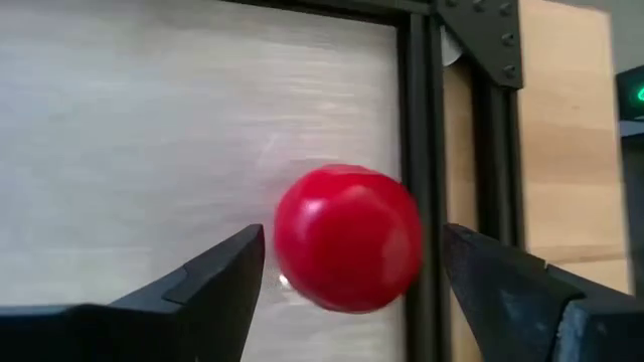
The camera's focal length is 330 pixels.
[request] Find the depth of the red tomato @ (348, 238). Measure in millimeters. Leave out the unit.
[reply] 130
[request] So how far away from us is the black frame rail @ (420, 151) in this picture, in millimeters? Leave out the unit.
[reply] 193
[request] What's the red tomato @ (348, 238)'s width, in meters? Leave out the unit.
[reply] 0.064
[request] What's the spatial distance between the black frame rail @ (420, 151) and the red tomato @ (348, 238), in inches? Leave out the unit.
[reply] 3.4
